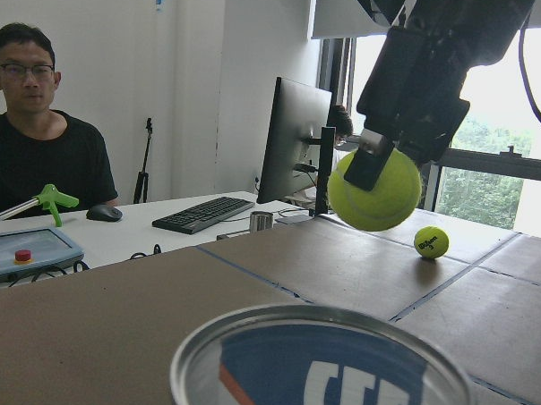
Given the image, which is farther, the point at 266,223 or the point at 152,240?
the point at 152,240

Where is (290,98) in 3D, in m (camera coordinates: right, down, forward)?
(0.052, -0.270, 1.084)

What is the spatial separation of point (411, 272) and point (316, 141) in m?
0.616

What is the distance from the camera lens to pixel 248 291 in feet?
2.085

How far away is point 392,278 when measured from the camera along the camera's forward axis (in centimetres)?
74.0

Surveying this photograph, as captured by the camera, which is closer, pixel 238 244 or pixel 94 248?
pixel 238 244

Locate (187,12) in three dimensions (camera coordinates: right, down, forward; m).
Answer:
(-0.488, -1.124, 2.457)

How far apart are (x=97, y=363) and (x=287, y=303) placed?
0.267 metres

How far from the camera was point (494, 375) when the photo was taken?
0.477 metres

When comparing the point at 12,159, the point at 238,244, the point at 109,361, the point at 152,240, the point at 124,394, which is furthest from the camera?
the point at 12,159

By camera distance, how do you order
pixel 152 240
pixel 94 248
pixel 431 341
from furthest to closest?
1. pixel 152 240
2. pixel 94 248
3. pixel 431 341

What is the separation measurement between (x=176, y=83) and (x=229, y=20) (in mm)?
522

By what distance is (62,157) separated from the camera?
1395 mm

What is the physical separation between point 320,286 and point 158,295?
25.5 centimetres

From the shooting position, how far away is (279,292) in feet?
2.116

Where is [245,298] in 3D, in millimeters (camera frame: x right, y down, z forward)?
(-36, 141, 614)

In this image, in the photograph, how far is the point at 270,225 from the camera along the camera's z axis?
3.362 ft

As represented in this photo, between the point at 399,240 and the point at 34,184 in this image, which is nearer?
the point at 399,240

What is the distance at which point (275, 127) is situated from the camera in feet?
3.363

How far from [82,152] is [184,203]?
0.392 m

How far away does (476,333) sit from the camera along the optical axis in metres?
0.571

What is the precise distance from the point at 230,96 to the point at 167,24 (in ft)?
1.993

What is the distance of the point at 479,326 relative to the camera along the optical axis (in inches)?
23.19
